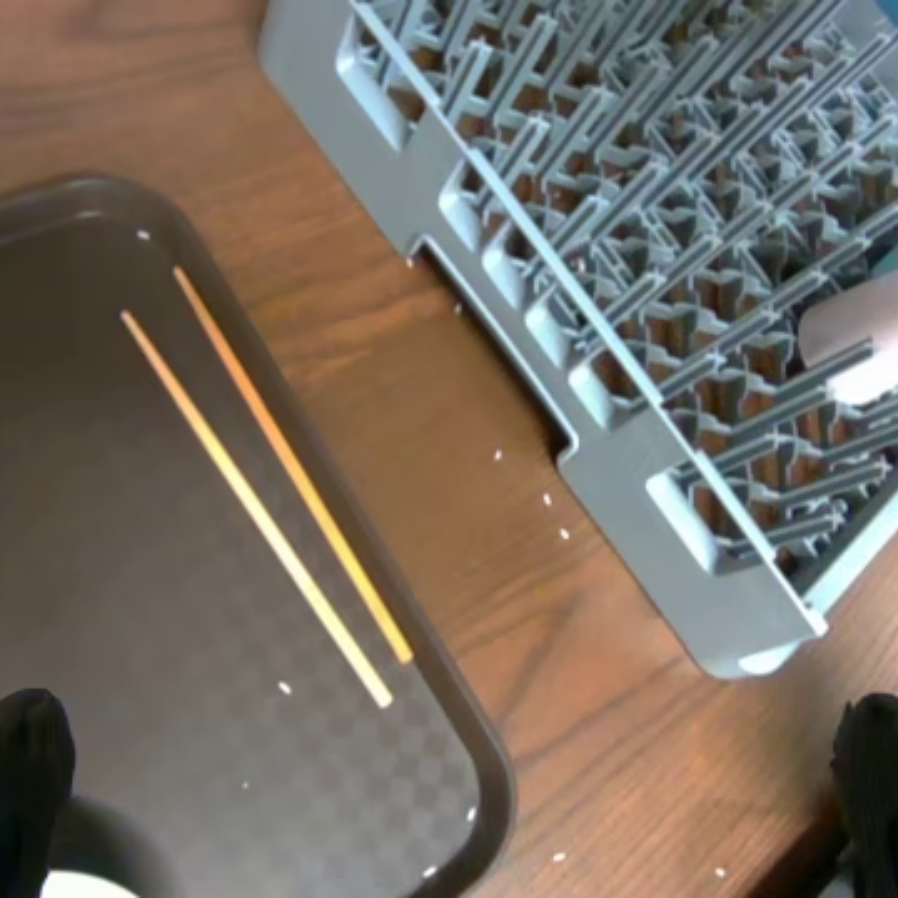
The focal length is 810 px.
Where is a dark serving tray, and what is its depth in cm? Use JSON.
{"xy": [58, 564], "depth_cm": 37.4}
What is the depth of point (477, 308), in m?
0.462
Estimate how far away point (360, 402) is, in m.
0.455
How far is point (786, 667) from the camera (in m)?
0.502
